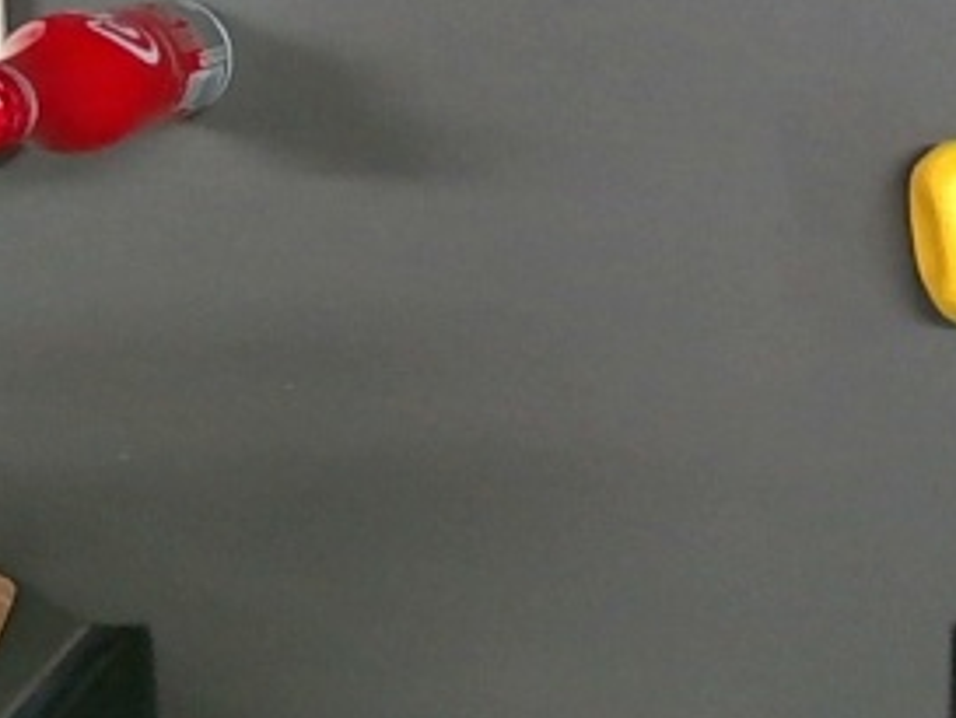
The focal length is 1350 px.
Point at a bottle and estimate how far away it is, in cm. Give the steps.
Pixel: (82, 78)
Endpoints: (70, 11), (84, 147)
Size in the image = sqrt((84 - 70)^2 + (147 - 11)^2) = 137 px
Actual size: about 5.1 cm
Distance from the camera = focal length * actual size / size in the image = 1350 * 5.1 / 137 = 50.3 cm
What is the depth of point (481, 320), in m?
0.618
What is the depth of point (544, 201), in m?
0.607
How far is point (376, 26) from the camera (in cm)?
59.4
